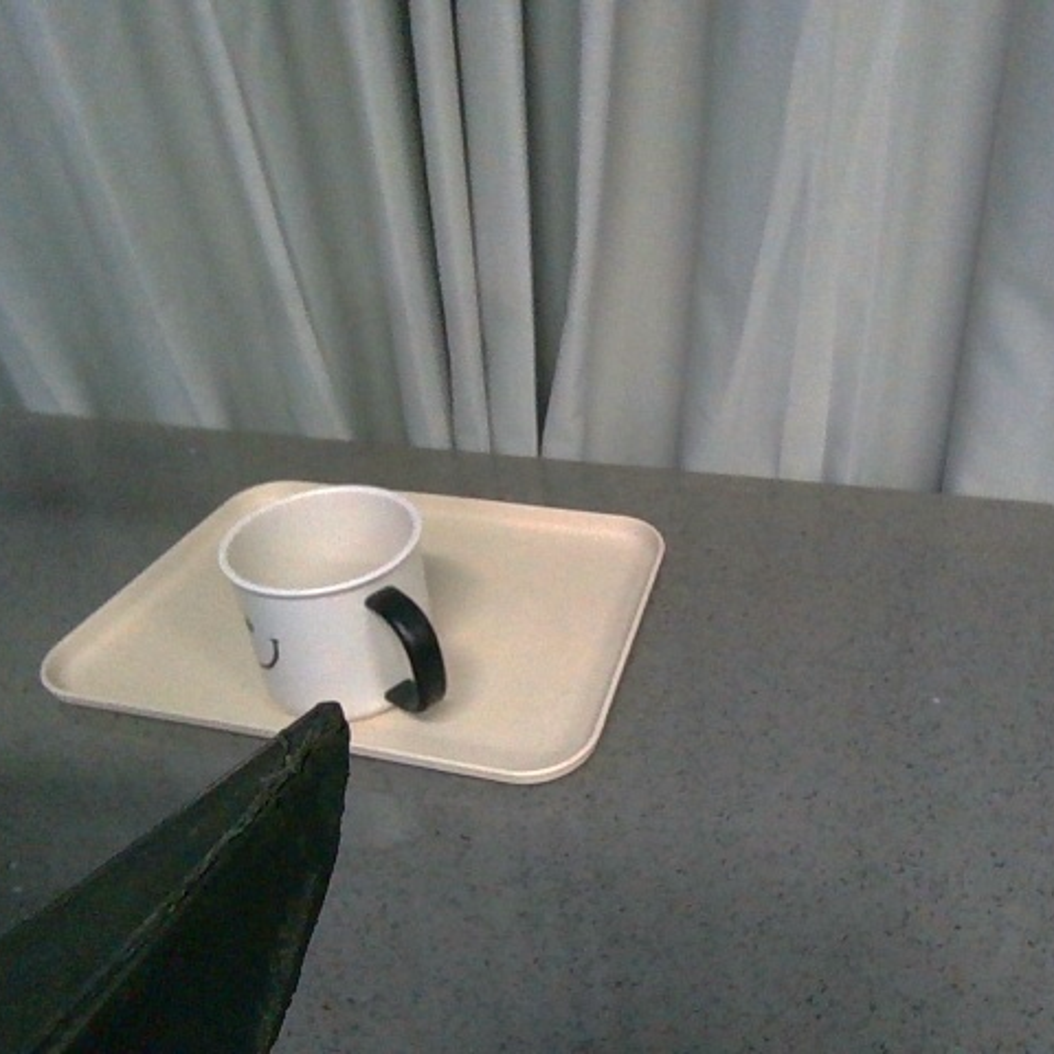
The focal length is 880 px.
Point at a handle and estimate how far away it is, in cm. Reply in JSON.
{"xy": [411, 648], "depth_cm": 39.3}
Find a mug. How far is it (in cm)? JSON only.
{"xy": [328, 598], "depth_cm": 38.3}
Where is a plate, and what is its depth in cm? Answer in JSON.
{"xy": [552, 637], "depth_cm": 49.3}
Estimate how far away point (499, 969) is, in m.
0.33
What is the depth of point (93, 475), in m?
0.67
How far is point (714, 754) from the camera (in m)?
0.42
